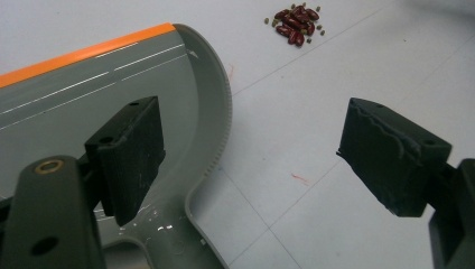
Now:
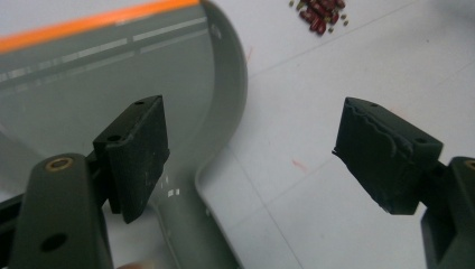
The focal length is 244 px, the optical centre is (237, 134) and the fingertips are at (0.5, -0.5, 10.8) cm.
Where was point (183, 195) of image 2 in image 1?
[174, 227]
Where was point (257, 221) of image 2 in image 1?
[262, 246]
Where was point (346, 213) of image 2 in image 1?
[359, 225]
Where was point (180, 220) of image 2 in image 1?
[173, 256]
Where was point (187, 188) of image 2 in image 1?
[178, 218]
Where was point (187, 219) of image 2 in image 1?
[181, 254]
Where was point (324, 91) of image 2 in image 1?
[312, 99]
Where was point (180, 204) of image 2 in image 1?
[172, 238]
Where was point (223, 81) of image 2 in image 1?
[207, 101]
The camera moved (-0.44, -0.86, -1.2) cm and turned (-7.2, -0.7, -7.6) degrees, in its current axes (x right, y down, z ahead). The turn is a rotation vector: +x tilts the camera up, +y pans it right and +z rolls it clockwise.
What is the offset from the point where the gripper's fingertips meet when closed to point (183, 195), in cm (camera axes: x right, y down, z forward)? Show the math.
In image 1: (174, 227)
Lens distortion: small
Corrected for the turn = (174, 227) rotated by (7.2, 0.7, 7.6) degrees = (170, 185)
Shift in x = 170 − 183 = -13 px
Pixels from centre = 170 − 237 = -67 px
Depth = (focal length × move right − pixels from centre × move ahead) ÷ shift = (244 × (-0.44) − (-67) × (-1.2)) ÷ (-13) = (-107.36 − 80.4) ÷ (-13) = -187.76 ÷ (-13) = 14.4 cm
Right of the camera = (x − centre x) × depth ÷ focal length = (183 − 237) × 14.4 ÷ 244 = -3.2 cm
Down from the camera = (y − centre y) × depth ÷ focal length = (195 − 134) × 14.4 ÷ 244 = 3.6 cm
Offset = (right, down, depth) − fingertips = (-3.2, 3.6, 14.4) − (0.5, -0.5, 10.8) = (-3.7, 4.1, 3.6) cm
Between the fingers? no
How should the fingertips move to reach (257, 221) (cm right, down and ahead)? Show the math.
In image 1: (262, 246)
Lens distortion: small
Corrected for the turn = (262, 246) rotated by (7.2, 0.7, 7.6) degrees = (251, 213)
Shift in y = 213 − 221 = -8 px, too small to triangulate
Depth ≈ 16.8 cm
Right of the camera = (x − centre x) × depth ÷ focal length = (257 − 237) × 16.8 ÷ 244 = 1.4 cm
Down from the camera = (y − centre y) × depth ÷ focal length = (221 − 134) × 16.8 ÷ 244 = 6.0 cm
Offset = (right, down, depth) − fingertips = (1.4, 6.0, 16.8) − (0.5, -0.5, 10.8) = (0.9, 6.5, 6.0) cm
Between the fingers? no
